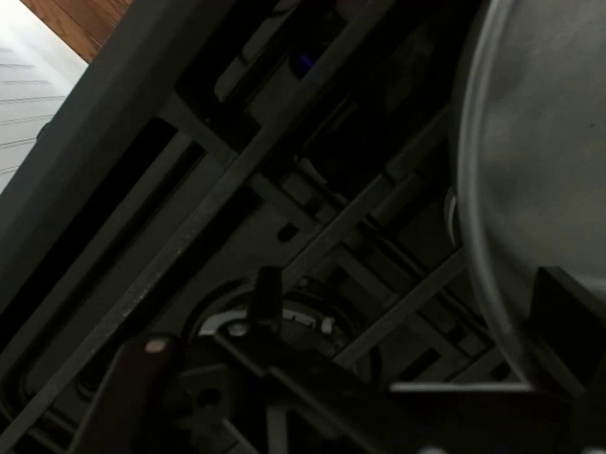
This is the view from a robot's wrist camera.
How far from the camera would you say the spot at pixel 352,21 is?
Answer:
It's roughly 183 millimeters from the lens.
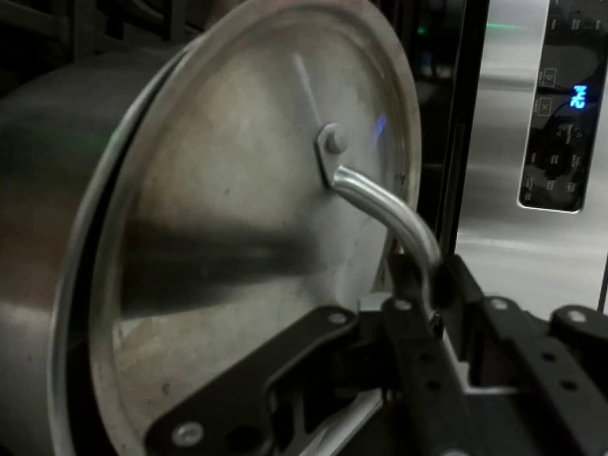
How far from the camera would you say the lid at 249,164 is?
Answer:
It's roughly 151 millimeters from the lens.
